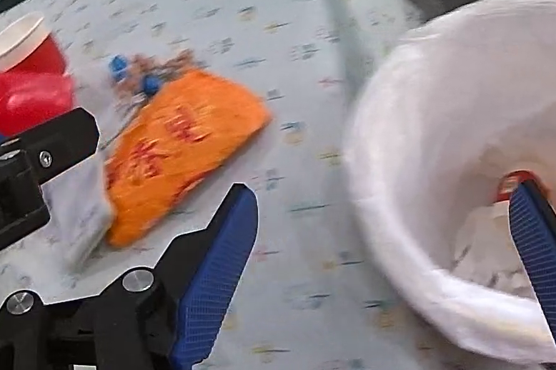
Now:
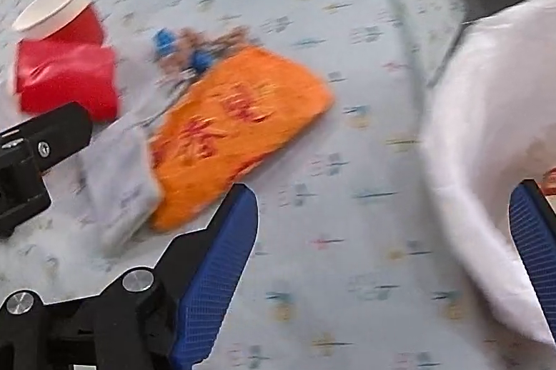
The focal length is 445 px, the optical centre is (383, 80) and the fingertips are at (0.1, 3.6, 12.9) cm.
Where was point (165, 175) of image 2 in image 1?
[117, 195]
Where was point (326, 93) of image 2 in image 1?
[264, 111]
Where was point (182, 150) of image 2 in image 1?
[131, 171]
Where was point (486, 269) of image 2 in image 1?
[406, 278]
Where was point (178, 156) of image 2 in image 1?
[128, 177]
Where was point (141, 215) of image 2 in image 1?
[97, 233]
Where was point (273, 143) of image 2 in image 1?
[212, 161]
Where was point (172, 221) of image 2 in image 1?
[125, 237]
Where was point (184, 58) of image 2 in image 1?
[135, 82]
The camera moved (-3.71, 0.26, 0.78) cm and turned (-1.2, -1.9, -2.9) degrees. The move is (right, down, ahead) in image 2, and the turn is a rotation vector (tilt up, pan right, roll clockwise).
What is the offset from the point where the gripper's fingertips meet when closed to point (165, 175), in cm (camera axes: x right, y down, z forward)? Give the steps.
Match in image 1: (117, 195)
Lens distortion: too large to triangulate
Depth ~ 25.9 cm
Right of the camera ~ -14.2 cm
Down from the camera ~ 6.1 cm
Offset = (right, down, depth) - fingertips = (-14.2, 6.1, 25.9) - (0.1, 3.6, 12.9) = (-14.3, 2.5, 13.0) cm
Between the fingers? no
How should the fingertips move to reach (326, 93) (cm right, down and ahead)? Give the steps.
Match in image 1: (264, 111)
Lens distortion: too large to triangulate
Depth ~ 30.1 cm
Right of the camera = (x - centre x) * depth / focal length = (326 - 383) * 30.1 / 445 = -3.9 cm
Down from the camera = (y - centre y) * depth / focal length = (93 - 80) * 30.1 / 445 = 0.9 cm
Offset = (right, down, depth) - fingertips = (-3.9, 0.9, 30.1) - (0.1, 3.6, 12.9) = (-4.0, -2.7, 17.2) cm
Between the fingers? no
